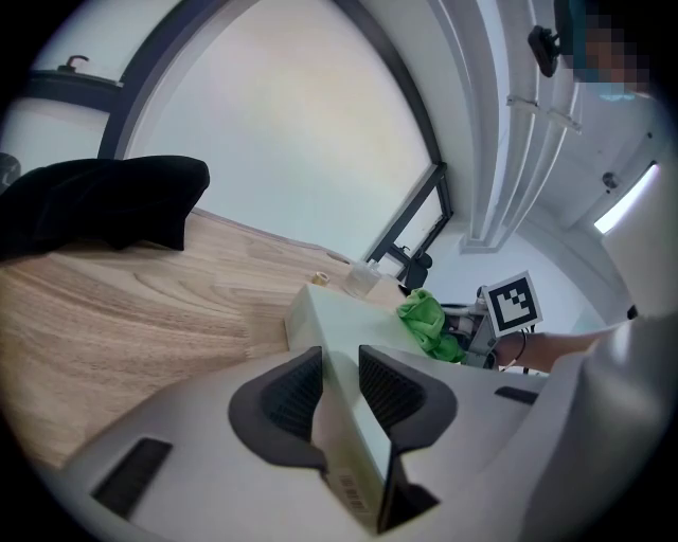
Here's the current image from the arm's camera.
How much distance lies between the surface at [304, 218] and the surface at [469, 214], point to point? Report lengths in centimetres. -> 177.9 centimetres
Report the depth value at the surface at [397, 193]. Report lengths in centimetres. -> 110.7 centimetres
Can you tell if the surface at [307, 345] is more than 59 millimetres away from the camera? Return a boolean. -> True
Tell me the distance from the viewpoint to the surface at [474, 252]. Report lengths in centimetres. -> 219.0 centimetres
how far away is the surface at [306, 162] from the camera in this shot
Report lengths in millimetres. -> 657 millimetres
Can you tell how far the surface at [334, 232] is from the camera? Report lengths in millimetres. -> 1037 millimetres
